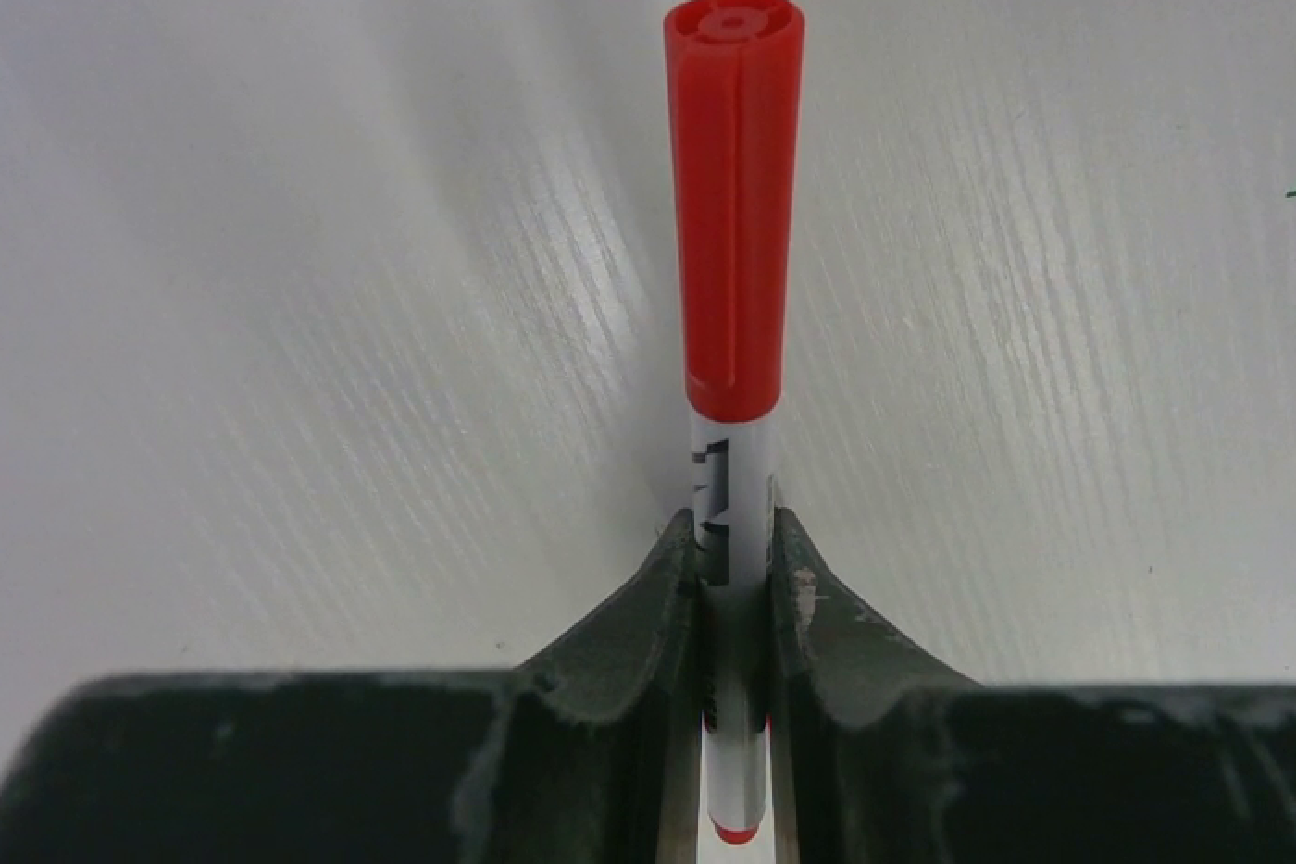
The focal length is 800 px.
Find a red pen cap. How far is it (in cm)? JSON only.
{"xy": [732, 32], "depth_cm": 6.5}
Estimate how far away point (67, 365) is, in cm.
13.9
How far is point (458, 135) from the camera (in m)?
0.123
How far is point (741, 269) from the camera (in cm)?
7.7
